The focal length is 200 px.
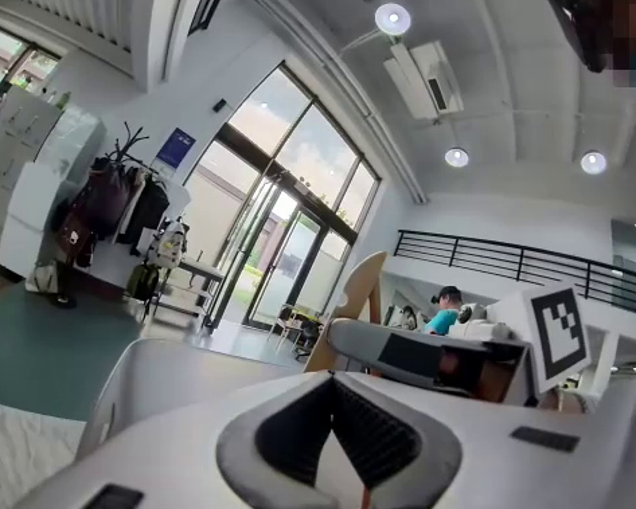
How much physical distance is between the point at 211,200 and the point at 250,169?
0.789 metres

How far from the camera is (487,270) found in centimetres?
356.4

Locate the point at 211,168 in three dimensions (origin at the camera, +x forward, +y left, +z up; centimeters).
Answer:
(267.4, 152.4, 125.6)

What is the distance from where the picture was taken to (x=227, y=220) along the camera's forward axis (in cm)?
293.8

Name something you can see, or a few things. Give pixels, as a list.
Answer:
- container [127, 380]

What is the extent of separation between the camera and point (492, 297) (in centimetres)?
319.2

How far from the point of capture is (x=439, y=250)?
453.1cm

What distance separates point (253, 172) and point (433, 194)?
482.6cm

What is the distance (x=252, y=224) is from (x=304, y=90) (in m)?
2.867

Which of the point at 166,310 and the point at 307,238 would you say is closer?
the point at 166,310

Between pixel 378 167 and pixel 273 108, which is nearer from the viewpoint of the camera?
pixel 273 108

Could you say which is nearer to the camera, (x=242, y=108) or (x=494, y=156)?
(x=242, y=108)

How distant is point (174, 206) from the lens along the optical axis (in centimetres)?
206.1

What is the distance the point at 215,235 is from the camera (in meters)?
2.845

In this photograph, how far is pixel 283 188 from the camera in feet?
11.115

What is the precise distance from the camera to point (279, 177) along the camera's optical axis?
3.006 meters

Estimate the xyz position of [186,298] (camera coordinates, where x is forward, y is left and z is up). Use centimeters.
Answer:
(266.9, 194.6, -62.3)

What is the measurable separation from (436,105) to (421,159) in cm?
217.6
